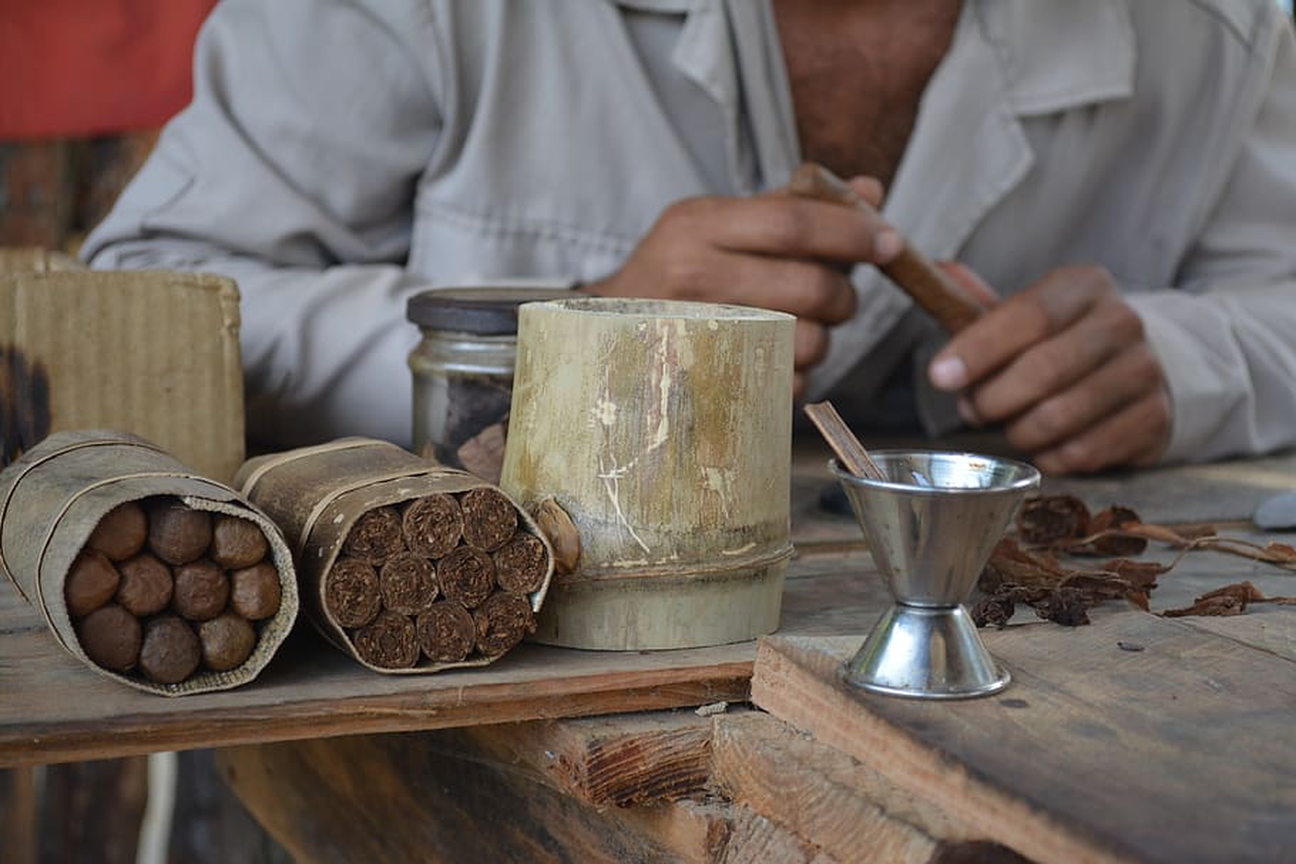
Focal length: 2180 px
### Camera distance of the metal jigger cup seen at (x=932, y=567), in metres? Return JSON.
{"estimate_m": 0.621}

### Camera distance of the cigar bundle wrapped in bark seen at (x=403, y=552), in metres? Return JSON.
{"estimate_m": 0.644}

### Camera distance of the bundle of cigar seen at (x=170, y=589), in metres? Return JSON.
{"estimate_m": 0.629}

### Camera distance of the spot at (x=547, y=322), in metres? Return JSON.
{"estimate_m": 0.681}

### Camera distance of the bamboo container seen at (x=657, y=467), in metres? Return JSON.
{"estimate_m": 0.669}

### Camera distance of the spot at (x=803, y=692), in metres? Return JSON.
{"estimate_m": 0.631}

